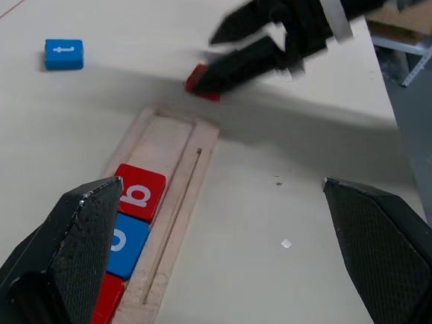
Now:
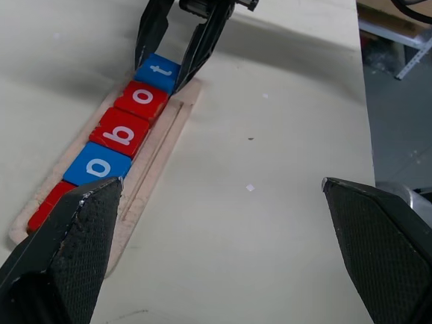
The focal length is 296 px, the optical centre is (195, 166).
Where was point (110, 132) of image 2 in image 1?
[124, 193]
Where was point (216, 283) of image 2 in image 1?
out of view
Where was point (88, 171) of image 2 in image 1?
hidden
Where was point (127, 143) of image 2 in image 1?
[143, 205]
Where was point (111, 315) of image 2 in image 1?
out of view
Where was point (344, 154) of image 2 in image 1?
hidden
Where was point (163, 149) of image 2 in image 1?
[183, 208]
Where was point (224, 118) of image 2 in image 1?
[248, 163]
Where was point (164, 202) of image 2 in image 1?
[191, 274]
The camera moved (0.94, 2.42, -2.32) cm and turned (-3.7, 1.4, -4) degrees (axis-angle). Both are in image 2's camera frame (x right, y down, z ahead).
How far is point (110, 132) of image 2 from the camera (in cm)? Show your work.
In image 1: (124, 193)
Lens distortion: small
Corrected for the turn = (124, 193) rotated by (3.7, -1.4, 4) degrees = (116, 169)
Disparity in y = 169 − 132 = 37 px
Pixels from centre = 169 − 166 = 3 px
Depth = (focal length × move down − pixels from centre × move ahead) / disparity = (296 × 2.42 − 3 × (-2.32)) / 37 = (716.32 − (-6.96)) / 37 = 723.28 / 37 = 19.5 cm
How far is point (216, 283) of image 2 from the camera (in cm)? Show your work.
In image 1: out of view, so can't triangulate
Estimated depth ≈ 16.0 cm
